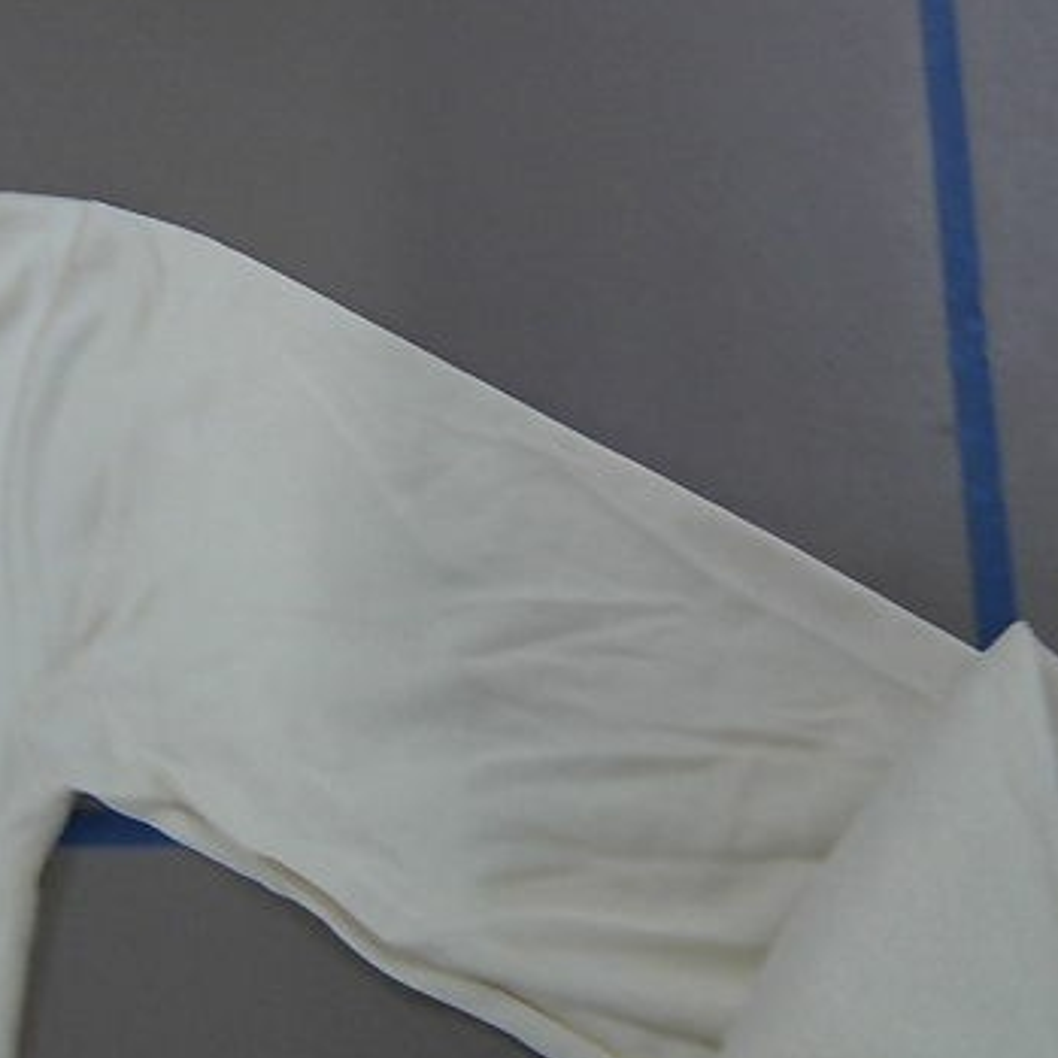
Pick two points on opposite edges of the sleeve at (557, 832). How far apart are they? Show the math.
Physical span ~ 13.8 cm
Edges: (472, 1013), (713, 506)
Span in pixels = sqrt((713 - 472)**2 + (1013 - 506)**2) = 561 px
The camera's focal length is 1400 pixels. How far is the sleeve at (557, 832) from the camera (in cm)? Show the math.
Depth = focal length * physical span / span in pixels = 1400 * 13.8 / 561 = 34.4 cm
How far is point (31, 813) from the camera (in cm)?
37.5
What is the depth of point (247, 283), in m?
0.420
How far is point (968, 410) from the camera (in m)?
0.362
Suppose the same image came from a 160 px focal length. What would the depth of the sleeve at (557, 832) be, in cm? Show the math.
Depth = focal length * physical span / span in pixels = 160 * 13.8 / 561 = 3.9 cm
